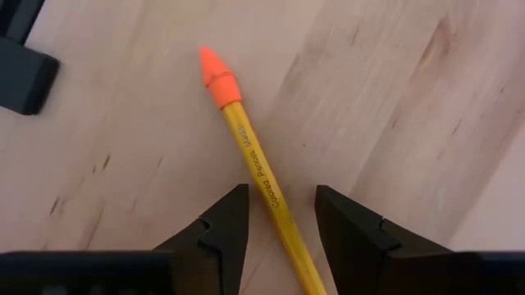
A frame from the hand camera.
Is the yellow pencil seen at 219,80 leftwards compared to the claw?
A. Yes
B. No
A.
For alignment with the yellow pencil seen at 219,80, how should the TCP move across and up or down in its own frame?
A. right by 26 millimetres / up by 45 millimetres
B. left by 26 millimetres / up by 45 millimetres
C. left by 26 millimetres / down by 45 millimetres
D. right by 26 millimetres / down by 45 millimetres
B.
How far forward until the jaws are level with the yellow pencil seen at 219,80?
6 millimetres
